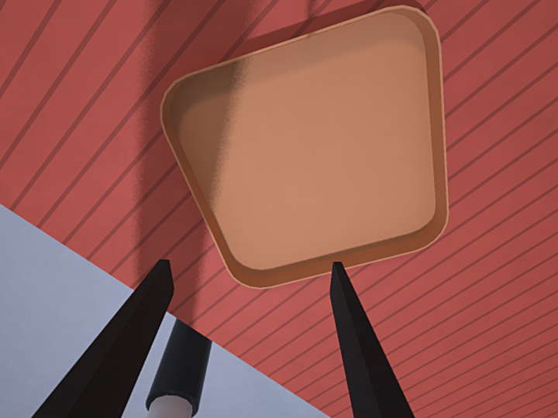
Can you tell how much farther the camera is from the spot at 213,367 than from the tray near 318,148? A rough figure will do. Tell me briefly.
By about 106 cm.
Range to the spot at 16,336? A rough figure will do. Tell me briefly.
Maybe 128 cm.
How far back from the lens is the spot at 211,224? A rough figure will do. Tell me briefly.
About 36 cm from the camera.
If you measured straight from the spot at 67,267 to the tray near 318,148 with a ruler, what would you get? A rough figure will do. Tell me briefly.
About 119 cm.
